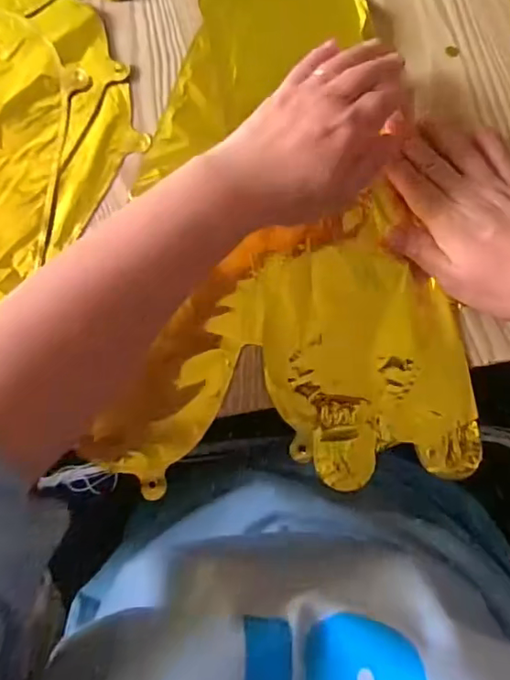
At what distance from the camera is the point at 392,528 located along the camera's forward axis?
0.42 metres

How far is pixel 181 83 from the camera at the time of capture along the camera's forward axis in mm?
376

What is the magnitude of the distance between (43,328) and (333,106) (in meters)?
0.20

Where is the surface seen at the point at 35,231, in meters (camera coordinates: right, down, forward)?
(-0.154, -0.080, 0.374)

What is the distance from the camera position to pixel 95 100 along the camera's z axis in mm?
381

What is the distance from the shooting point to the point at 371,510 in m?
0.43

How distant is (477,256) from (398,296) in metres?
0.06

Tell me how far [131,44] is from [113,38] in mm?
16

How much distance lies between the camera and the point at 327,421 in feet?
1.15

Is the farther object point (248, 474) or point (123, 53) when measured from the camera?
point (248, 474)

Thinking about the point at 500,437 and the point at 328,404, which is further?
the point at 500,437

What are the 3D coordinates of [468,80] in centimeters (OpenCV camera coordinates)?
(15.9, -19.4, 36.2)

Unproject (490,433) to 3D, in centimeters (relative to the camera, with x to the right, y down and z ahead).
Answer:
(23.3, 8.6, 54.2)

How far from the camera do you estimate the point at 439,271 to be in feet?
1.08

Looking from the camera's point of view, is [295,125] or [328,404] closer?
[295,125]

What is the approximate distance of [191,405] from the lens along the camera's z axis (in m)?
0.36

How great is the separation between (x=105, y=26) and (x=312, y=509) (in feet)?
1.32

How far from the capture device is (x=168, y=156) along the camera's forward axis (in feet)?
1.22

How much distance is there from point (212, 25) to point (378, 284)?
0.769ft

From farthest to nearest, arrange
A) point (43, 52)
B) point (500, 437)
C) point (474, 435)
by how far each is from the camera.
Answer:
1. point (500, 437)
2. point (43, 52)
3. point (474, 435)

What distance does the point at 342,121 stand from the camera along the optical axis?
285 mm

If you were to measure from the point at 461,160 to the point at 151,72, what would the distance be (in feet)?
0.77

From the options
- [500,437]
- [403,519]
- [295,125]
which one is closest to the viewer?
[295,125]
